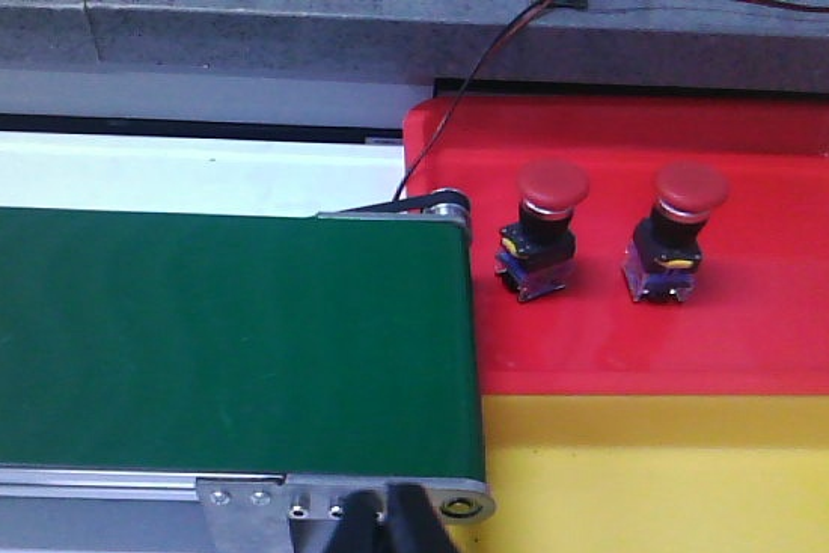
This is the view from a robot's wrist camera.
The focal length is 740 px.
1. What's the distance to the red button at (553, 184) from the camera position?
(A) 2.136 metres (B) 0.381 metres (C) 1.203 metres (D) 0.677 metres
B
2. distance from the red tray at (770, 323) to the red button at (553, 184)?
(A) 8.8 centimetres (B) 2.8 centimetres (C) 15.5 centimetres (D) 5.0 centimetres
C
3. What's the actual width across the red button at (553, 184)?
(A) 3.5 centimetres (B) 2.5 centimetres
A
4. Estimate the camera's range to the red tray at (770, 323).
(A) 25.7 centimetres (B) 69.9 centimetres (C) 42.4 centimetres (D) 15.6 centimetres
C
